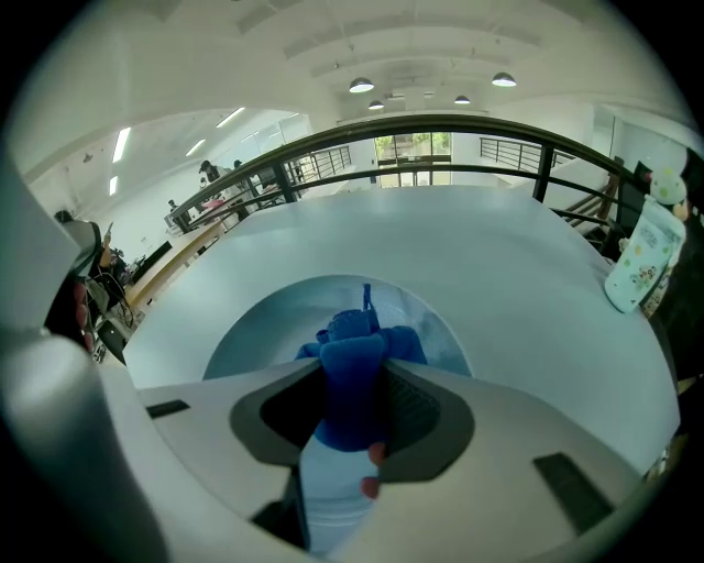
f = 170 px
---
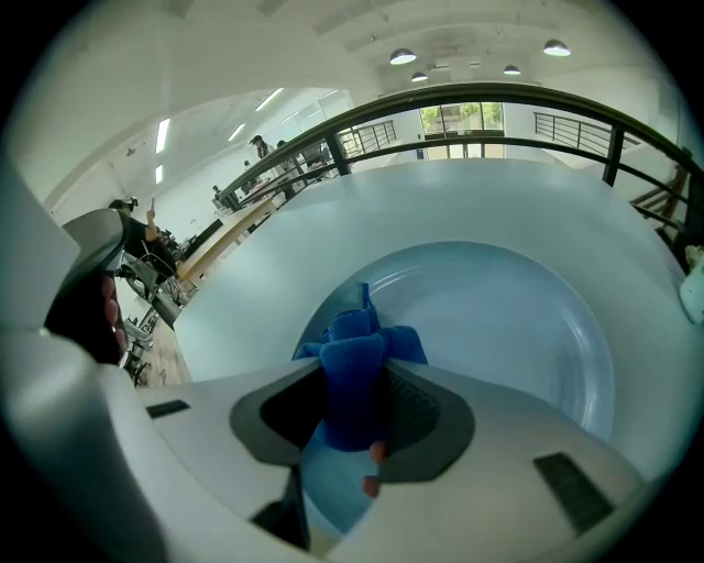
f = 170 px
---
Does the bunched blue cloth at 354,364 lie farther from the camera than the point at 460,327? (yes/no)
no
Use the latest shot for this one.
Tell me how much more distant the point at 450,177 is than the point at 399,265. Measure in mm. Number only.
175
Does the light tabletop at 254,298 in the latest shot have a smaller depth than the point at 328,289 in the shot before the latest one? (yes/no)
no
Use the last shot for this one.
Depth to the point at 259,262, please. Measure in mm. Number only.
357
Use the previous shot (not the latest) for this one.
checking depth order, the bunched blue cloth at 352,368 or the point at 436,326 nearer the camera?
bunched blue cloth at 352,368
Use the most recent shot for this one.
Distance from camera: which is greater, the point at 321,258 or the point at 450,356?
point at 321,258
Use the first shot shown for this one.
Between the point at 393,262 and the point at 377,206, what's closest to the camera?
point at 393,262
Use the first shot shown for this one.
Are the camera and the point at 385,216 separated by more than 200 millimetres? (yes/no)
yes
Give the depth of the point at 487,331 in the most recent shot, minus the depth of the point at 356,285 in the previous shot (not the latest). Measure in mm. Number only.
-80
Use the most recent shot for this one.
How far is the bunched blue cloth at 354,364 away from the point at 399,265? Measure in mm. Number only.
118
